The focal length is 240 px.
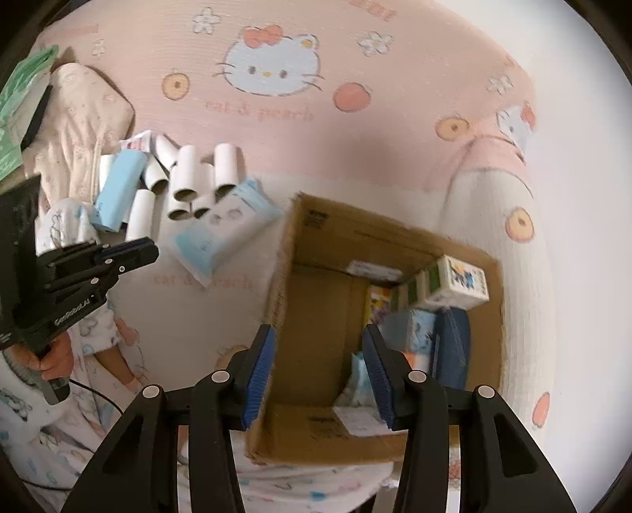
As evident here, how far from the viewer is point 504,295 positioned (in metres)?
0.253

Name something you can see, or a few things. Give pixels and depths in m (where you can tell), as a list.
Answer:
- light blue box (116, 193): 0.294 m
- dark blue case (450, 347): 0.262 m
- green packet (23, 91)
- open cardboard box (316, 229): 0.275 m
- folded patterned cloth (78, 118)
- pink cartoon-cat blanket (276, 118): 0.407 m

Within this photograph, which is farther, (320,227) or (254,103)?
(254,103)

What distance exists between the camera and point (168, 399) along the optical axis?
0.064 metres

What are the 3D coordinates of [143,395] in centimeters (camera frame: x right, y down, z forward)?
(-6.1, 4.7, 6.0)

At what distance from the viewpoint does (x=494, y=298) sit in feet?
0.831

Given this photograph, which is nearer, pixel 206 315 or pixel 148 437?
pixel 148 437

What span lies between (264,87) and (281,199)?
0.744 feet

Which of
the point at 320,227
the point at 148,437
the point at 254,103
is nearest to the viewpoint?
the point at 148,437

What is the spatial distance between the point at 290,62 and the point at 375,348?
0.455m

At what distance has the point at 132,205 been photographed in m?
0.327

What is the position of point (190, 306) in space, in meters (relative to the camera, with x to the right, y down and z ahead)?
(-0.201, 0.069, 0.347)

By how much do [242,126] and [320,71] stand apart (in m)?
0.185

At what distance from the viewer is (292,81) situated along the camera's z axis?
35.0 cm

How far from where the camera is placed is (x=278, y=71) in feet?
1.095

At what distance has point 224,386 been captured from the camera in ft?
0.231

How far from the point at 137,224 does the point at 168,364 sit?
0.784 feet

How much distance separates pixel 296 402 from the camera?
12.19 inches
